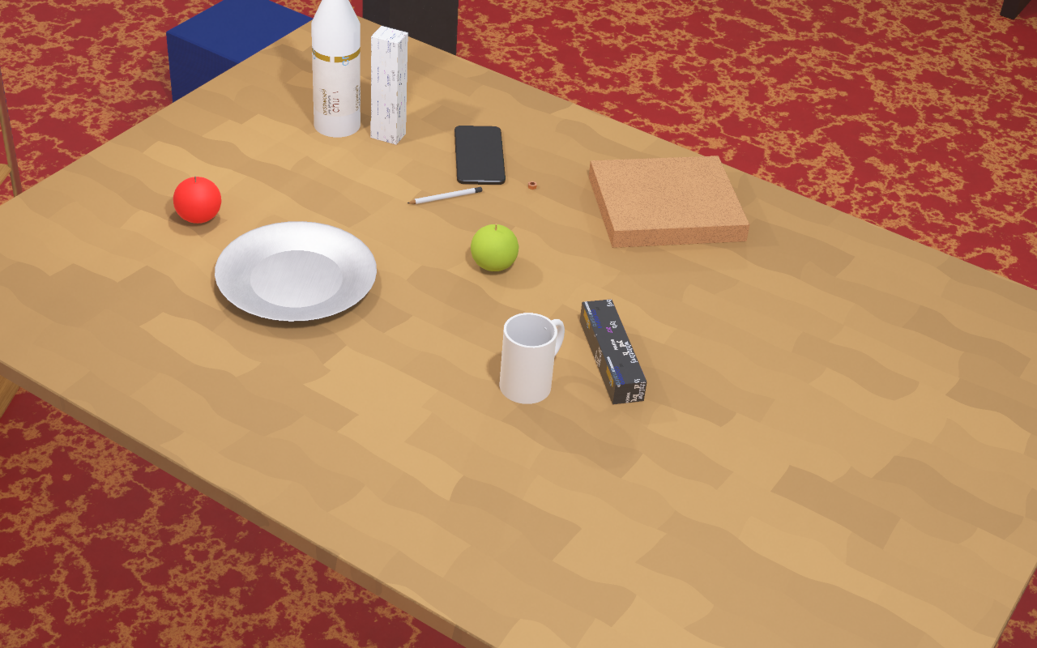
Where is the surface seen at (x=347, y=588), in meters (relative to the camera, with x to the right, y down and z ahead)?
(-0.306, 0.474, 2.729)

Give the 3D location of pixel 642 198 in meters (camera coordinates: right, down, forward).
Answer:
(0.192, -0.193, 2.346)

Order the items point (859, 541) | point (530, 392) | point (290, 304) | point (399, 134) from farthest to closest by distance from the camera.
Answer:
point (399, 134), point (290, 304), point (530, 392), point (859, 541)

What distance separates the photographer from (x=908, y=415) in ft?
6.750

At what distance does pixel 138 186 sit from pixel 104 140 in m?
1.492

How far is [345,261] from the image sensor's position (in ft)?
7.286

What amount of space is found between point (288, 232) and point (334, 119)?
0.285 m

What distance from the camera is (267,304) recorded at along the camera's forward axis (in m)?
2.139

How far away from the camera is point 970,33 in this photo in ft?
14.600

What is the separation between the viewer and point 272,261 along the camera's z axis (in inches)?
87.26

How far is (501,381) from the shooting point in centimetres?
203.4

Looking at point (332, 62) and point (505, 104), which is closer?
point (332, 62)

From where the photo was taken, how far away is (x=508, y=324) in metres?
2.000

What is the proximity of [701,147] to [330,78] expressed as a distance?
1.676 meters

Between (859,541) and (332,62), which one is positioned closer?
(859,541)

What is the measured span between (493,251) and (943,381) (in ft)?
2.156

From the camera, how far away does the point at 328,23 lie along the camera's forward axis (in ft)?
7.722

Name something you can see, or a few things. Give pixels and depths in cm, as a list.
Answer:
- phone (479, 155): 245.2 cm
- pen (446, 195): 236.4 cm
